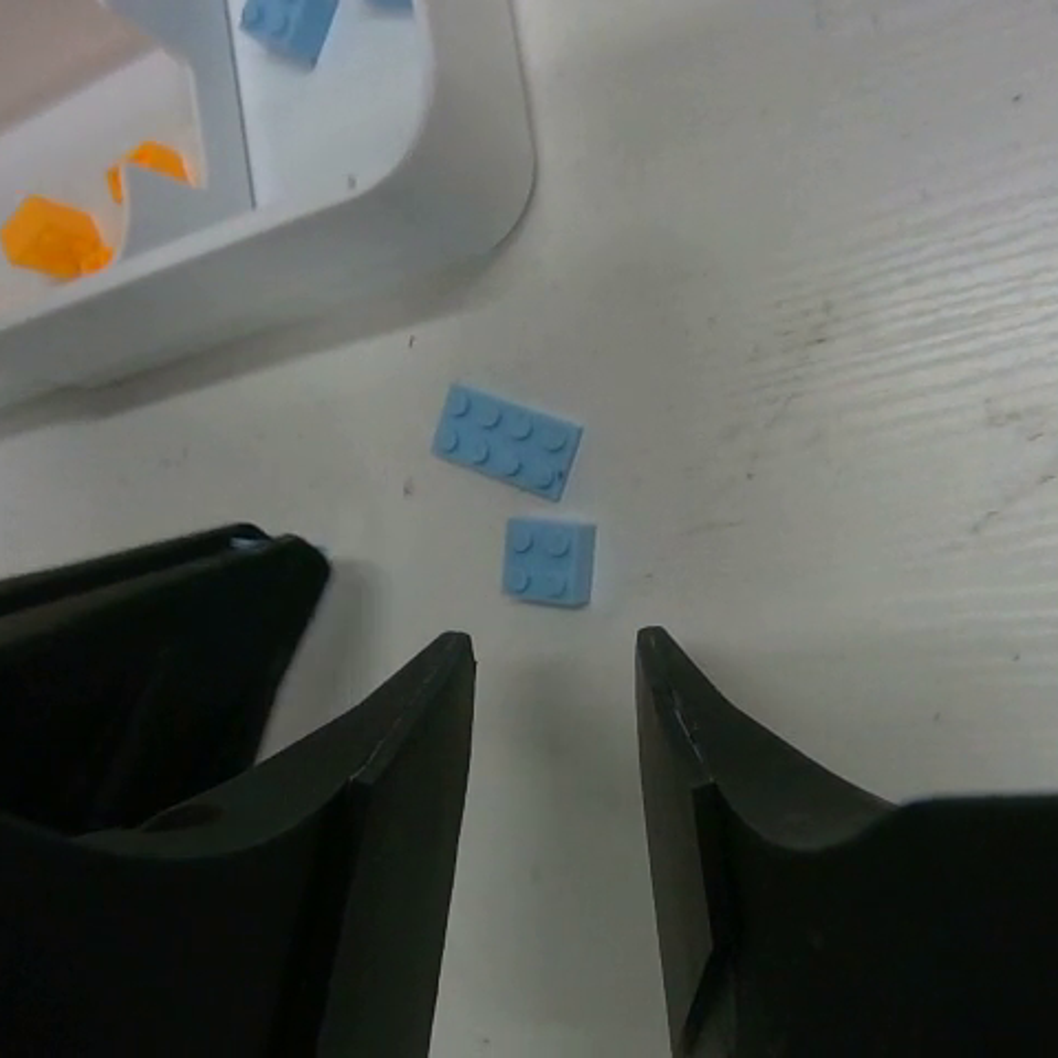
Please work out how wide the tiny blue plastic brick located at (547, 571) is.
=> 1.7cm
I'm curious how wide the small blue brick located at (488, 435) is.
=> 1.6cm
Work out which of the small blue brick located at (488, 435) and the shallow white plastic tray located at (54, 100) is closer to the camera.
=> The small blue brick
